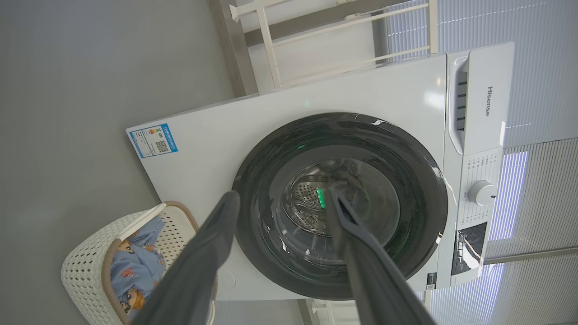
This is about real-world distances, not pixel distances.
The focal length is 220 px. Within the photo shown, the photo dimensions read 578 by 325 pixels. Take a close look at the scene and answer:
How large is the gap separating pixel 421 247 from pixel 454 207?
0.356 feet

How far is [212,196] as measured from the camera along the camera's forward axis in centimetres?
53.7

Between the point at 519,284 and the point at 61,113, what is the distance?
2.343 metres

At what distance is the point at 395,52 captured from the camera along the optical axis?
92.2cm

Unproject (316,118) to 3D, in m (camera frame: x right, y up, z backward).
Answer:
(0.051, 0.068, -0.404)

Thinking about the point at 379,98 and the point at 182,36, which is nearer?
the point at 379,98

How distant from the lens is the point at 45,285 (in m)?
0.331

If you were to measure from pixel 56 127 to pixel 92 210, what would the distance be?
0.541 ft

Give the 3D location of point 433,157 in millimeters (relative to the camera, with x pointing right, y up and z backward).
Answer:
(261, -1, -403)

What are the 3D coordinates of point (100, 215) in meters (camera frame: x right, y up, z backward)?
(-0.369, -0.117, -0.435)

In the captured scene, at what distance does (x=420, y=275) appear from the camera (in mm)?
552

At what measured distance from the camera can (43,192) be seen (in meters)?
0.350

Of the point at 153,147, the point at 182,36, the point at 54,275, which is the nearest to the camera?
the point at 54,275

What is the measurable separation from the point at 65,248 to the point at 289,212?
16.87 inches

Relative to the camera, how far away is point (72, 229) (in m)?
0.382

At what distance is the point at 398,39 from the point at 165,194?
1001 mm

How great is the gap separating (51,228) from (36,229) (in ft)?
0.072

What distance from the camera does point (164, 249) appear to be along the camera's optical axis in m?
0.526

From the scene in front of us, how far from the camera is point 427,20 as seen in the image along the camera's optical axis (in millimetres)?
863

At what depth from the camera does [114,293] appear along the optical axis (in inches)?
13.00

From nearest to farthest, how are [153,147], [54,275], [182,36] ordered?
[54,275]
[153,147]
[182,36]

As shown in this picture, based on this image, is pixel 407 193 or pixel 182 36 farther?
pixel 182 36

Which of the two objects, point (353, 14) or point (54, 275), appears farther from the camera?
point (353, 14)
